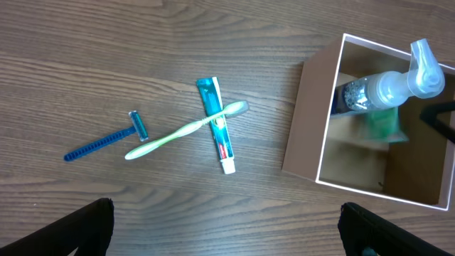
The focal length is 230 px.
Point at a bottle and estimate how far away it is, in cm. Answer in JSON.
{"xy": [381, 91], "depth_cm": 25.0}
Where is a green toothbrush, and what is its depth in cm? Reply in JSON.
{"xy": [237, 107], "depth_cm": 34.1}
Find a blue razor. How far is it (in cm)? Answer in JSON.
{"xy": [82, 151], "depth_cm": 31.5}
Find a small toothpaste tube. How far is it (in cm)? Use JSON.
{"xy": [207, 84], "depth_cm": 34.8}
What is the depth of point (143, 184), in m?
0.33
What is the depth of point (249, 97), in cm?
36.4
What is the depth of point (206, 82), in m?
0.35
